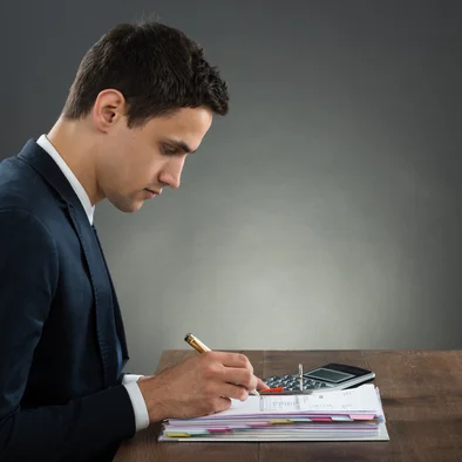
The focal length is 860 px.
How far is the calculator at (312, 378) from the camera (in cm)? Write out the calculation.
Edges: (265, 383), (374, 372)
Real span: about 19.7 cm
Span in pixels = sqrt((374 - 265)^2 + (383 - 372)^2) = 110 px
Depth = focal length * real span / span in pixels = 860 * 19.7 / 110 = 154.0 cm
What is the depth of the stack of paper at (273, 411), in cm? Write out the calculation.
Edges: (163, 424), (384, 416)
Real span: about 33.0 cm
Span in pixels = sqrt((384 - 163)^2 + (424 - 416)^2) = 221 px
Depth = focal length * real span / span in pixels = 860 * 33.0 / 221 = 128.4 cm
